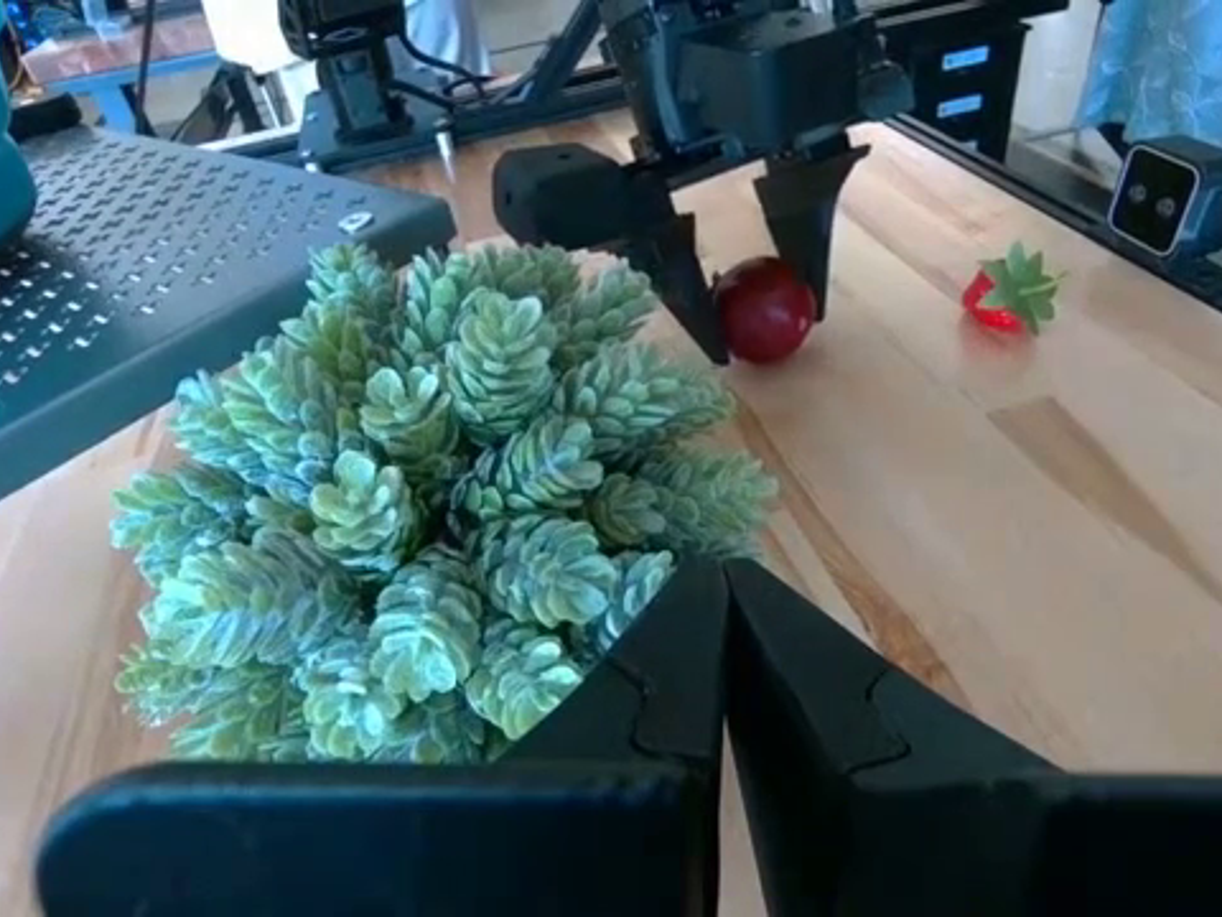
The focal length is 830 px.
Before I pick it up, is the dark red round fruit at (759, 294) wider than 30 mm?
yep

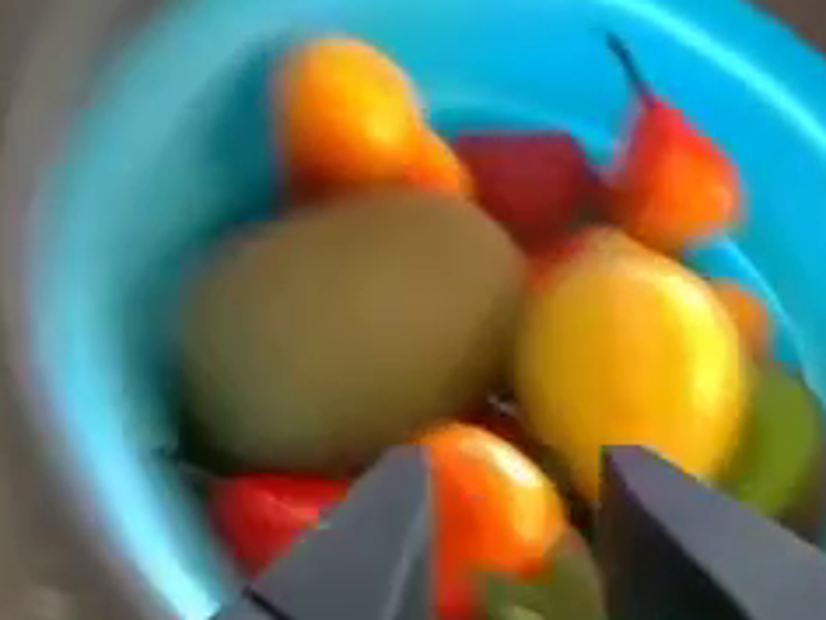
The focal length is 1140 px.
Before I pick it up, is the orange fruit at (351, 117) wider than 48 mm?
nope

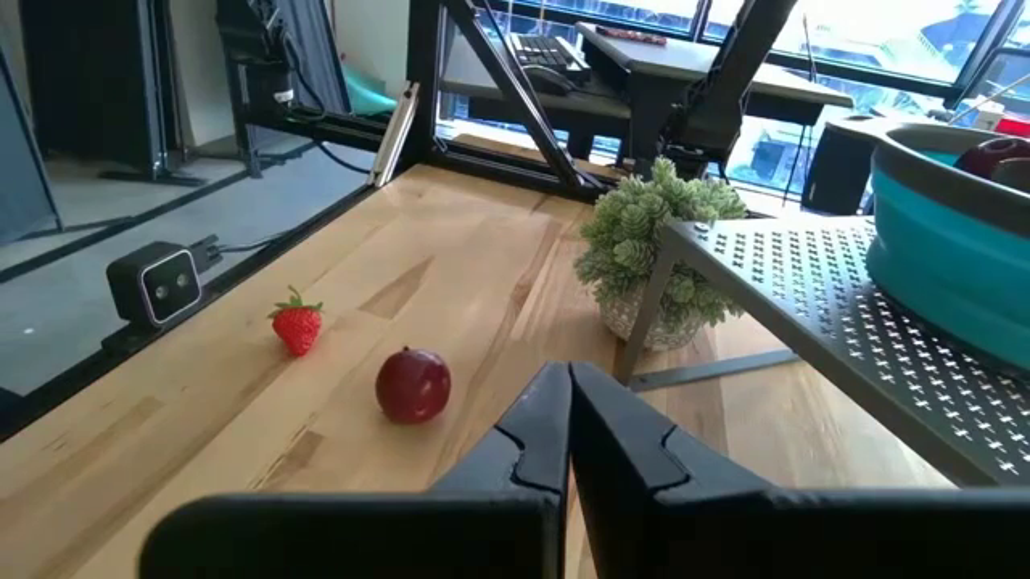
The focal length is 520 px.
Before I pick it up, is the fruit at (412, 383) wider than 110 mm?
nope

